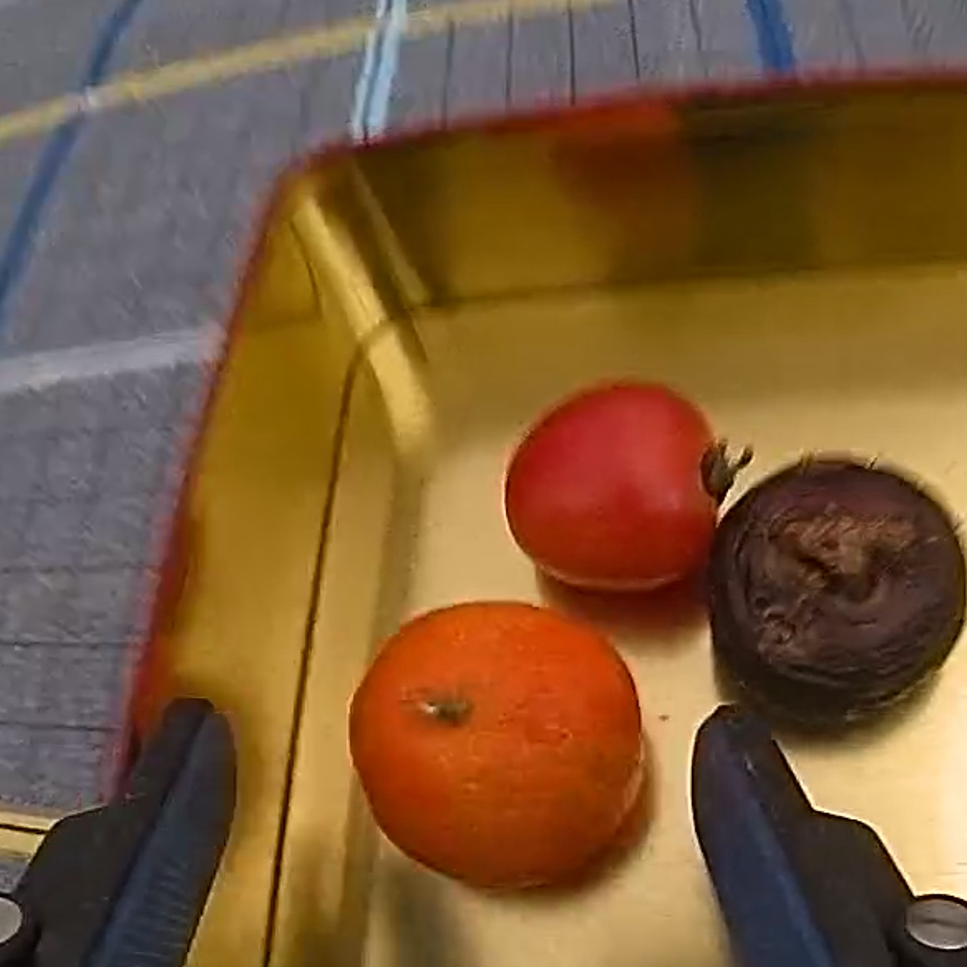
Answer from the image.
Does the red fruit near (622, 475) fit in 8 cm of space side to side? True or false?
True.

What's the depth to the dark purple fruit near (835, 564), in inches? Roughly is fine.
About 5 in from the camera.

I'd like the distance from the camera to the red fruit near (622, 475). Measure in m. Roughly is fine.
It's about 0.15 m away.

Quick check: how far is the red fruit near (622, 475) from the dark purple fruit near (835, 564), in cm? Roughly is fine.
I get 3 cm.

